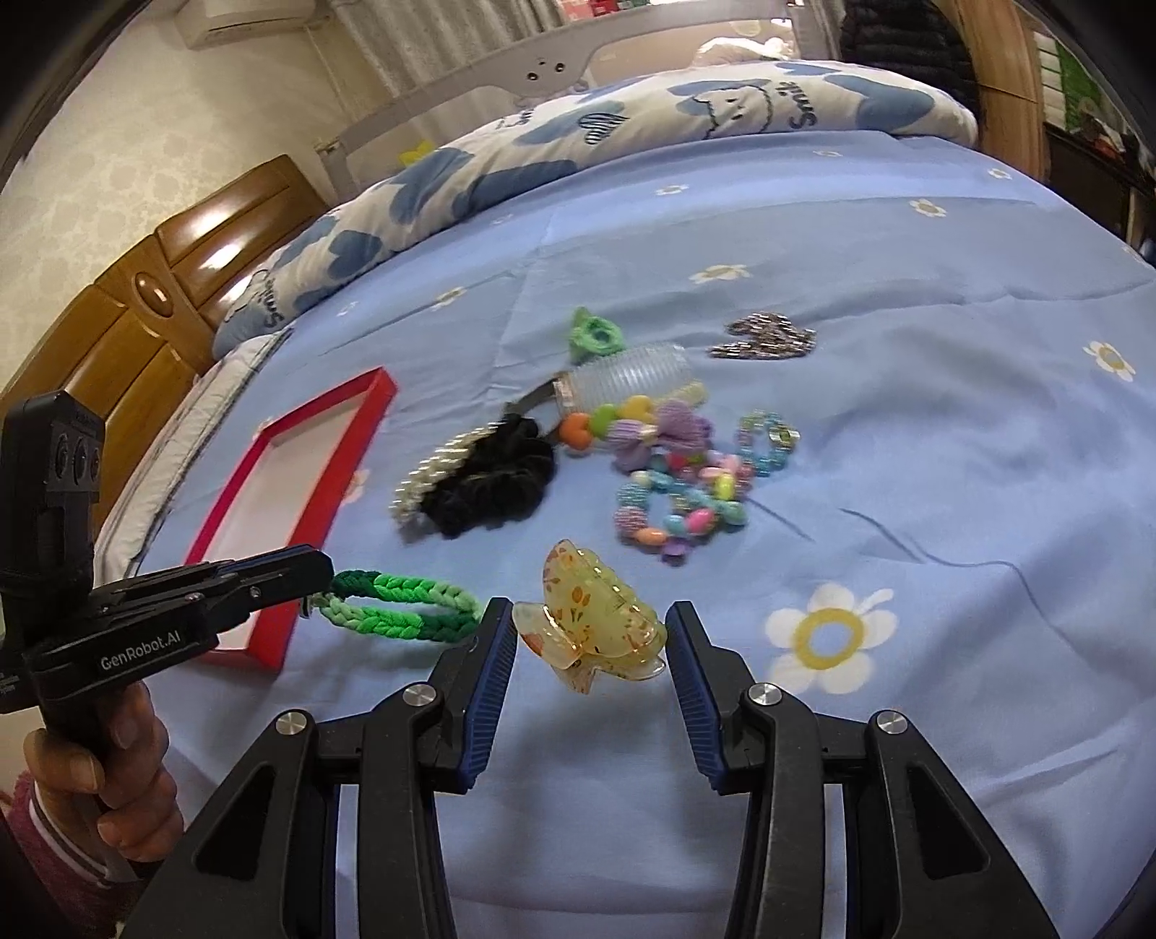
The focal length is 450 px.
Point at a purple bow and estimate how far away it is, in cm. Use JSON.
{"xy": [680, 428], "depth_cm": 19.5}
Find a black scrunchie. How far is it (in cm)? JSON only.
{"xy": [507, 471], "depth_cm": 22.6}
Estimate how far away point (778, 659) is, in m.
0.133
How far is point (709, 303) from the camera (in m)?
0.298
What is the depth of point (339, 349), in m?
0.548
